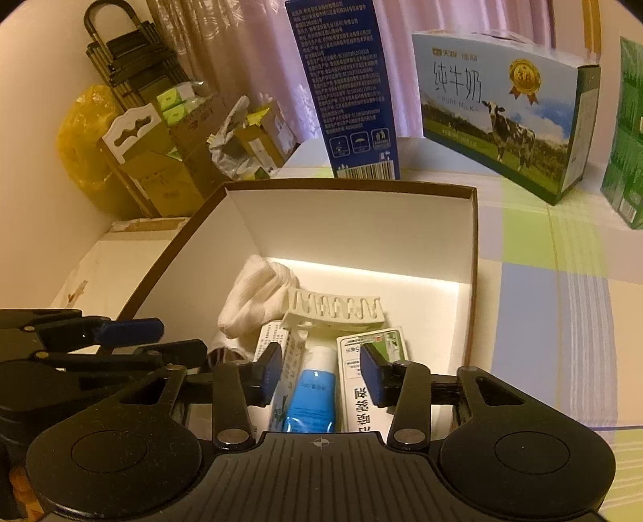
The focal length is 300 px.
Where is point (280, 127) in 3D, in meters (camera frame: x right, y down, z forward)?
(-0.130, -0.480, 0.879)

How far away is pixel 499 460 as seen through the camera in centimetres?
4.4

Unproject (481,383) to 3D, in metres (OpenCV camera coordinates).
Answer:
(0.047, 0.031, 0.076)

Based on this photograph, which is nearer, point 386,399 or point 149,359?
point 386,399

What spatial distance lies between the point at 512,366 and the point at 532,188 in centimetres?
25.4

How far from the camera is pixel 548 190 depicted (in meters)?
0.295

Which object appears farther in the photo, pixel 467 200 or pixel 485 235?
pixel 485 235

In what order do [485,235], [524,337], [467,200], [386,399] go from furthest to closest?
[485,235] > [524,337] > [467,200] > [386,399]

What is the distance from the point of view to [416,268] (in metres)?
0.264

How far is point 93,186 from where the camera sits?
38.35 inches

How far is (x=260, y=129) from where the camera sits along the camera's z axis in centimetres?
80.7

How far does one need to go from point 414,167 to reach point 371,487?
17.31 inches

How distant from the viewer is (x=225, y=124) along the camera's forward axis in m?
0.859

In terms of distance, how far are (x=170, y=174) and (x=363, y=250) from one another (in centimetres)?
84.7

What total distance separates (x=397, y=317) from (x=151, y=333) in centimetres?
20.5

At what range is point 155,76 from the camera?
1.131 metres

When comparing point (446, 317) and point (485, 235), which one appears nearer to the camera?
point (446, 317)

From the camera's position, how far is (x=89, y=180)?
949 mm

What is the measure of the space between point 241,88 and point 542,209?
143.8 centimetres

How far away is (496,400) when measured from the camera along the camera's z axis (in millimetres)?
69

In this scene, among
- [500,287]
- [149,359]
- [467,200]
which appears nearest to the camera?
[149,359]

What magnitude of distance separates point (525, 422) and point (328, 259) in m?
0.266

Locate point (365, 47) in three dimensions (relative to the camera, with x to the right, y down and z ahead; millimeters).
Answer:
(46, -238, 242)
